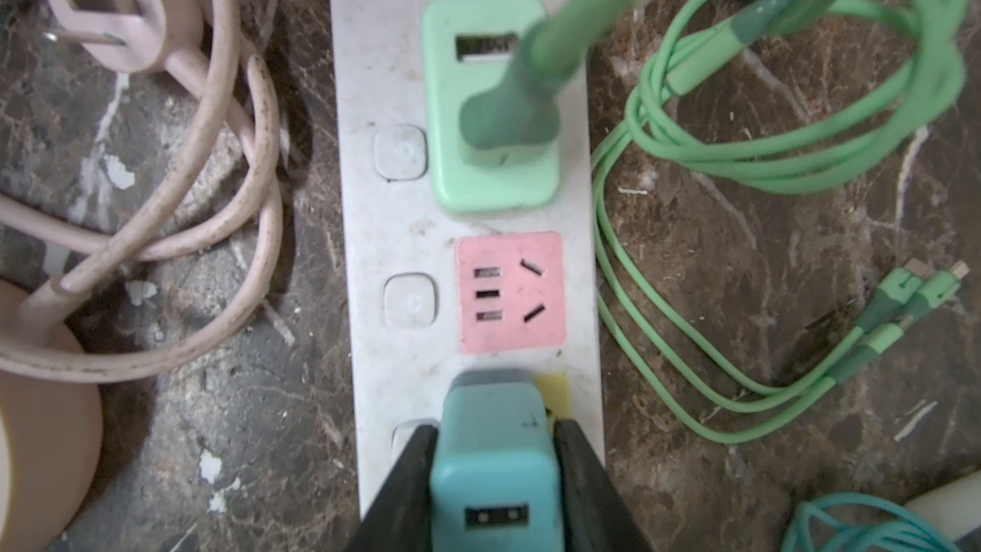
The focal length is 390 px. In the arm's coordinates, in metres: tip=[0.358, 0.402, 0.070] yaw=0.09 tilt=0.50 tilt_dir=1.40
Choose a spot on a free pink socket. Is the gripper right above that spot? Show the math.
Free pink socket: at (511, 293)
Where the gripper would land: (491, 443)
Offset right in the picture ≈ 0.010 m
Offset up in the picture ≈ 0.031 m
Picture right, in the arm's axes = (cos(yaw), sin(yaw)) = (cos(0.09), sin(0.09)) = (0.996, 0.090)
Picture up, in the arm's axes = (-sin(yaw), cos(yaw)) = (-0.090, 0.996)
Move = offset right × picture right + offset up × picture up = 0.010 × (0.996, 0.090) + 0.031 × (-0.090, 0.996) = (0.007, 0.032) m
Target = tip + move = (0.358, 0.402) + (0.007, 0.032) = (0.365, 0.434) m
Distance to move = √(0.007² + 0.032²) = 0.033 m
Lined up (within 0.02 m)? 0.033 ≥ 0.02, so no
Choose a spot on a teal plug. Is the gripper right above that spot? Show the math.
Teal plug: at (494, 477)
Where the gripper would land: (491, 443)
Offset right in the picture ≈ -0.002 m
Offset up in the picture ≈ 0.005 m (measured in the arm's xy plane; from this camera angle, the point appears below the landing spot)
Picture right, in the arm's axes = (cos(yaw), sin(yaw)) = (cos(0.09), sin(0.09)) = (0.996, 0.090)
Picture up, in the arm's axes = (-sin(yaw), cos(yaw)) = (-0.090, 0.996)
Move = offset right × picture right + offset up × picture up = -0.002 × (0.996, 0.090) + 0.005 × (-0.090, 0.996) = (-0.002, 0.005) m
Target = tip + move = (0.358, 0.402) + (-0.002, 0.005) = (0.356, 0.407) m
Distance to move = √((-0.002)² + 0.005²) = 0.005 m
Lined up (within 0.02 m)? 0.005 < 0.02, so yes
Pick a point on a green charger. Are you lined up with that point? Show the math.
Green charger: at (482, 168)
Where the gripper would land: (491, 443)
Offset right in the picture ≈ -0.004 m
Offset up in the picture ≈ 0.061 m
Picture right, in the arm's axes = (cos(yaw), sin(yaw)) = (cos(0.09), sin(0.09)) = (0.996, 0.090)
Picture up, in the arm's axes = (-sin(yaw), cos(yaw)) = (-0.090, 0.996)
Move = offset right × picture right + offset up × picture up = -0.004 × (0.996, 0.090) + 0.061 × (-0.090, 0.996) = (-0.009, 0.060) m
Target = tip + move = (0.358, 0.402) + (-0.009, 0.060) = (0.349, 0.462) m
Distance to move = √((-0.009)² + 0.060²) = 0.061 m
Lined up (within 0.02 m)? 0.061 ≥ 0.02, so no
